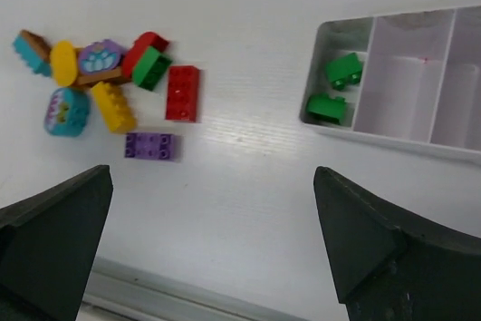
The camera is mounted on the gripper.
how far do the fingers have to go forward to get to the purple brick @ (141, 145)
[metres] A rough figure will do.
Roughly 0.17 metres.
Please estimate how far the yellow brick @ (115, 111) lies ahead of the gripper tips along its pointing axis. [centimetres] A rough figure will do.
20 centimetres or so.
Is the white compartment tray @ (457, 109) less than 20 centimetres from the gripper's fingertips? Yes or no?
No.
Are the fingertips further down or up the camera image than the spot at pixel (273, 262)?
The fingertips are further up in the camera image.
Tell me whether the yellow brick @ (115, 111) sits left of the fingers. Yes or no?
Yes.
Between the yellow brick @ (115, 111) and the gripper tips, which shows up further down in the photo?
The gripper tips are further down in the photo.
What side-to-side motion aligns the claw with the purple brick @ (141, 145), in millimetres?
Best guess: 93 millimetres left.
